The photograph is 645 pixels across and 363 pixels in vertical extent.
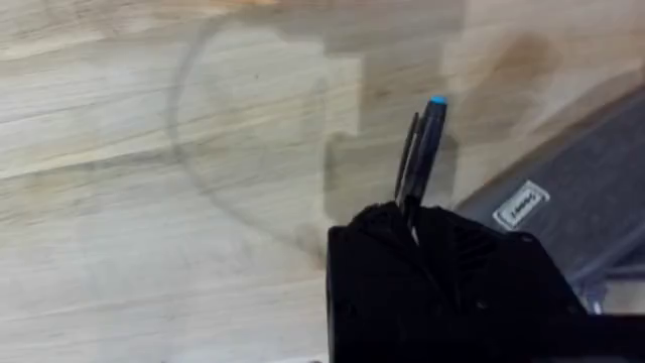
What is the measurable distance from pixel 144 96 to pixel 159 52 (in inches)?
1.46

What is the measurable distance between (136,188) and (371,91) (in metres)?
0.217

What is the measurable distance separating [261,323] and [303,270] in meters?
0.070

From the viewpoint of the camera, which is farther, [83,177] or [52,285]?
[52,285]

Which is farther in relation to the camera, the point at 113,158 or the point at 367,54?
the point at 113,158

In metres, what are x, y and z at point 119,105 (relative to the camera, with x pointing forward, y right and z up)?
(0.302, -0.165, 0.066)

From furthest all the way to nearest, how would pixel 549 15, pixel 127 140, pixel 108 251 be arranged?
pixel 108 251
pixel 127 140
pixel 549 15

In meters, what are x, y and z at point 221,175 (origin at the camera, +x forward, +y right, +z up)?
(0.315, -0.085, 0.008)

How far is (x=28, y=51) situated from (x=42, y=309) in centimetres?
23.8

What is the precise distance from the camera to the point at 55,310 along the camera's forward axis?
1.169 feet

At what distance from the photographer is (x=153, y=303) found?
351mm

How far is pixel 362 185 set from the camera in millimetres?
314

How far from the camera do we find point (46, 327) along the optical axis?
36.2cm

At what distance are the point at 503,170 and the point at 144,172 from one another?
30.5cm

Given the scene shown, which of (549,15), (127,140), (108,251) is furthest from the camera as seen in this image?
(108,251)

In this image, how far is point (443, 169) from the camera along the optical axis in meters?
0.308

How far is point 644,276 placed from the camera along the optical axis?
0.234m

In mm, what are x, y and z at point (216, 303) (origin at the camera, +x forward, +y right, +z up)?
(349, -98, -112)

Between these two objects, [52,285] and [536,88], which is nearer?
[536,88]

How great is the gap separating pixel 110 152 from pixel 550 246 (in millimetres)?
346

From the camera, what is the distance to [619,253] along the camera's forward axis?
0.726ft

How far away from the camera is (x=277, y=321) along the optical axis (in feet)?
1.156

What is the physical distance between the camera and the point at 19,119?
307 mm
